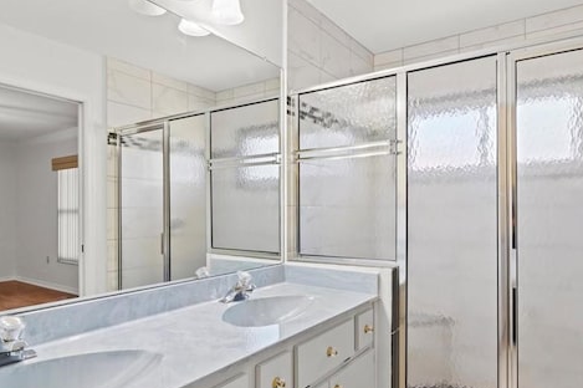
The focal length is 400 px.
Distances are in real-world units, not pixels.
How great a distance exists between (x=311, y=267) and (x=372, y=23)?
1.63 metres

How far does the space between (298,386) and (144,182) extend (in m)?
0.89

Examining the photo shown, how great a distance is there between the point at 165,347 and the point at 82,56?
93 cm

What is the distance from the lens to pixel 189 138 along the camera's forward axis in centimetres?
168

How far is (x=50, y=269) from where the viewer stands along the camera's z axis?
118 centimetres

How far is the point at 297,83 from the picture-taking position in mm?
2272

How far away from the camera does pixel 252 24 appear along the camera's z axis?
2005 mm

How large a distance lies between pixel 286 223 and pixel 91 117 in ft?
3.68

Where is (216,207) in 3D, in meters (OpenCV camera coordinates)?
(-0.34, 0.06, 1.81)

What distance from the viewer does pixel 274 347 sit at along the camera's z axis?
3.72 ft

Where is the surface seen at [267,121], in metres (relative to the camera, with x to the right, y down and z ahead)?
(-0.12, -0.38, 2.11)

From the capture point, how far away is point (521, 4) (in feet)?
7.80

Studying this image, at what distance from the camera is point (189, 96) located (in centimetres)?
169

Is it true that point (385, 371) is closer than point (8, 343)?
No

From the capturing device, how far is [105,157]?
1.34m

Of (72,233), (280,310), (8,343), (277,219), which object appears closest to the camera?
(8,343)

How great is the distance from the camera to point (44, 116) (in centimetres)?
118

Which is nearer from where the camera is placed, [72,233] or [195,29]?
[72,233]

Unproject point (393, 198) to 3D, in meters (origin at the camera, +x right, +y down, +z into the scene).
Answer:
(0.50, 0.02, 1.93)

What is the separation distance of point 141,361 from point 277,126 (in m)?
1.41

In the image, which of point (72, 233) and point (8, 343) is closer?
point (8, 343)

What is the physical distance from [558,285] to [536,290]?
0.08 metres

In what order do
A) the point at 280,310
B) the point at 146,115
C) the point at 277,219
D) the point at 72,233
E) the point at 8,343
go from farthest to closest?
the point at 277,219 → the point at 280,310 → the point at 146,115 → the point at 72,233 → the point at 8,343
